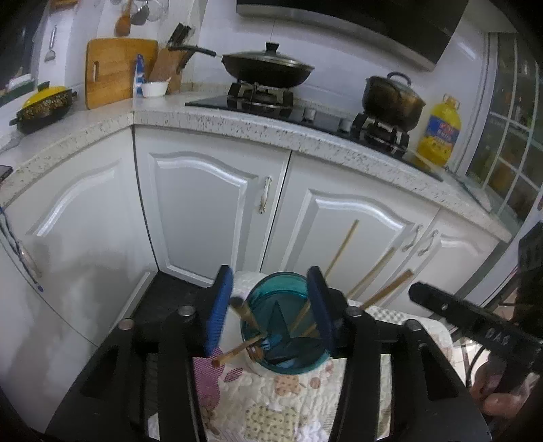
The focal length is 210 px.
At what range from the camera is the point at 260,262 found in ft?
2.208

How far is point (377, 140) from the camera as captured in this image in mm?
563

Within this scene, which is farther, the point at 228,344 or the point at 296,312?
the point at 228,344

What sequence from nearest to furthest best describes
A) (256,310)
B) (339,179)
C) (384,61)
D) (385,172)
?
(256,310), (385,172), (339,179), (384,61)

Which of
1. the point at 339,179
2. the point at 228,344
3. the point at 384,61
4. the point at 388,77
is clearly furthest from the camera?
the point at 384,61

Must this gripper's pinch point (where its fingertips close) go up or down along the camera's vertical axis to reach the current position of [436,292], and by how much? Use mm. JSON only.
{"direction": "down", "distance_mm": 22}

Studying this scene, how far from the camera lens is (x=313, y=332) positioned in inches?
9.67

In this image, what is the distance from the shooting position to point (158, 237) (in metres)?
0.710

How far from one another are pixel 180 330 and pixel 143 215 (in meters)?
0.728

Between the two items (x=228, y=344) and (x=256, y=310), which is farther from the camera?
(x=228, y=344)

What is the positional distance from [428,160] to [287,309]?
0.953m

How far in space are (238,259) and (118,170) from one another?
474mm

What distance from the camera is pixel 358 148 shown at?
41.4 centimetres

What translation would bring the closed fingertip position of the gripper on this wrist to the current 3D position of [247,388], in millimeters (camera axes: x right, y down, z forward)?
(-31, 213, 108)

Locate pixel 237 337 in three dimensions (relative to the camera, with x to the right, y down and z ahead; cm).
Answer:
(-5.2, 19.1, 30.6)

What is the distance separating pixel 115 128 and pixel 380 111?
75.7cm

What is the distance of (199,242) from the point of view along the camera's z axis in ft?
2.231

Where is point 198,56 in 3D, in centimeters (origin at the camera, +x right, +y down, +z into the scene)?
(-34.9, -81.9, 75.3)

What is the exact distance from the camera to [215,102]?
50.4 cm

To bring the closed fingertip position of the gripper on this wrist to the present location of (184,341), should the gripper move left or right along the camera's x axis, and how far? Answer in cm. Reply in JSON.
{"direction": "left", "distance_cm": 3.0}

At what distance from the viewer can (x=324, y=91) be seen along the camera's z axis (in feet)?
2.593

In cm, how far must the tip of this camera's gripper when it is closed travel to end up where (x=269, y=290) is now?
13.5

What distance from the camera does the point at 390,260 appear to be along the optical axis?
0.572m

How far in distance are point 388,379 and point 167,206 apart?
73.6 cm

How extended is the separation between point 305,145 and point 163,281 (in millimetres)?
825

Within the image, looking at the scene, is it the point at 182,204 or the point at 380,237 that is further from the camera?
the point at 182,204

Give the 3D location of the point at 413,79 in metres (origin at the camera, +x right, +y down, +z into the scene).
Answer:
(0.685, -0.673, 0.628)
